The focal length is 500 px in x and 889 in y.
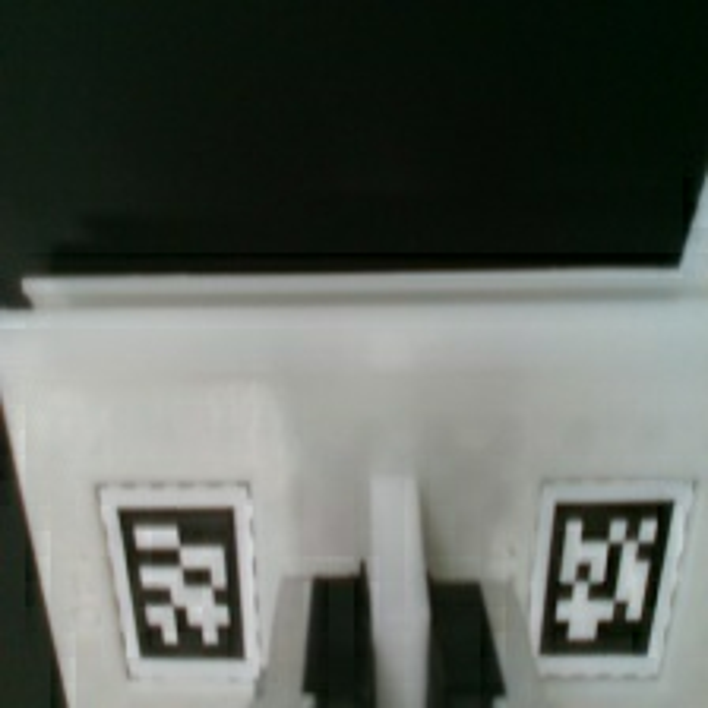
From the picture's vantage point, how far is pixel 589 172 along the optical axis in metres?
0.084

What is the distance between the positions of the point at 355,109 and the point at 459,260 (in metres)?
0.024

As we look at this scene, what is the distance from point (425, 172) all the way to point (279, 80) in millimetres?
25

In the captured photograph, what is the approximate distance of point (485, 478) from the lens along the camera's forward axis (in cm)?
7.3

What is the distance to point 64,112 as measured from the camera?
0.083 m

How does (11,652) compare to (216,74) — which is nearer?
(216,74)

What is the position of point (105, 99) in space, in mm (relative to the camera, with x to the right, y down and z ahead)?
(-41, -23, 82)

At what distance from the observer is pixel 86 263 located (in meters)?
0.090

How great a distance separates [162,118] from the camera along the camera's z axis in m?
0.083

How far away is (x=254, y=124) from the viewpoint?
0.272 feet

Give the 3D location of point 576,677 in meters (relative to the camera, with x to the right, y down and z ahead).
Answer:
(0.035, 0.030, 0.081)

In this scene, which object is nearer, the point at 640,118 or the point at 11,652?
the point at 640,118

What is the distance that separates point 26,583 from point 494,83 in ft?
0.357

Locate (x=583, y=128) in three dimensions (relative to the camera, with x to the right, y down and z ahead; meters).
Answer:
(0.037, -0.020, 0.082)

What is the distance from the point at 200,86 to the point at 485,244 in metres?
0.050

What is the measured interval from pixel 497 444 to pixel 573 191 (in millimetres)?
31

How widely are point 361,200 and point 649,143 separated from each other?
0.048 m

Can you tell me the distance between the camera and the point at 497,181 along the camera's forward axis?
85mm

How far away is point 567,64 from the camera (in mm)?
80

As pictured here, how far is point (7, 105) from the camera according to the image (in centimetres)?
8.2

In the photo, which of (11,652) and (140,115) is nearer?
(140,115)
